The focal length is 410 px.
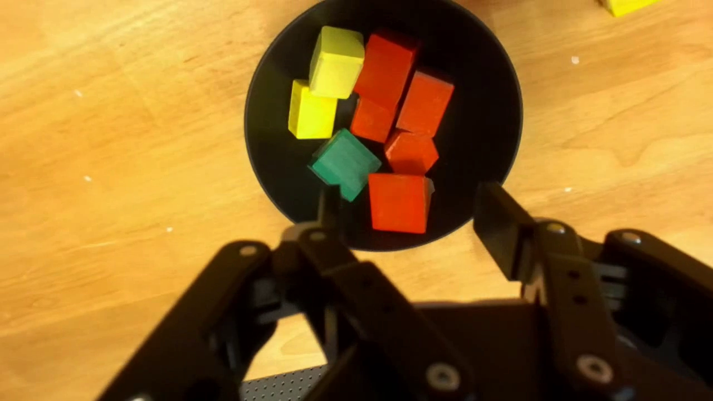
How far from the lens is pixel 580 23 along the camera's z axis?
10.66 inches

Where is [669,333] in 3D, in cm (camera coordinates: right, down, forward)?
(7.9, 3.3, 10.4)

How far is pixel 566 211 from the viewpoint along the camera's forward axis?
33.2 cm

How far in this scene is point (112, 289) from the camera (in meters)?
0.399

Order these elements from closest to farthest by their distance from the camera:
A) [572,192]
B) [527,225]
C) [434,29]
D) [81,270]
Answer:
[527,225] < [434,29] < [572,192] < [81,270]

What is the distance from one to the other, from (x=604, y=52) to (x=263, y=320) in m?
0.288

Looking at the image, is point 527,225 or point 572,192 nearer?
point 527,225

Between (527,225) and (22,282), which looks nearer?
(527,225)

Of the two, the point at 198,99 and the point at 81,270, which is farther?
the point at 81,270

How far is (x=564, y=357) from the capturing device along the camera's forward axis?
0.232ft

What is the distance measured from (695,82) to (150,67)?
15.18 inches

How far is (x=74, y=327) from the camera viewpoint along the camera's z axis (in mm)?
425

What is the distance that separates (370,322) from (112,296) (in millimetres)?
411

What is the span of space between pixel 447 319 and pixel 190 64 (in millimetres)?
283

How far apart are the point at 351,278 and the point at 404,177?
0.646ft

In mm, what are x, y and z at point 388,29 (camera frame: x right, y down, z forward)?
(20, -116, 272)

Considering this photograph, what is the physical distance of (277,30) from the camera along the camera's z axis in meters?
0.284

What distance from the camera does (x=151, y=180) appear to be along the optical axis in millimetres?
342

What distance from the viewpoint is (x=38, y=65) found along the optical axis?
305 millimetres

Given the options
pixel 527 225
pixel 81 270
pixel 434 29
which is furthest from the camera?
pixel 81 270

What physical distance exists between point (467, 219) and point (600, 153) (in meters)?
0.122

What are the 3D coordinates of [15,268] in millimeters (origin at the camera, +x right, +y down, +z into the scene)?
(-329, 63, 395)

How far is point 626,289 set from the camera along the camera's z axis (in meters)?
0.113
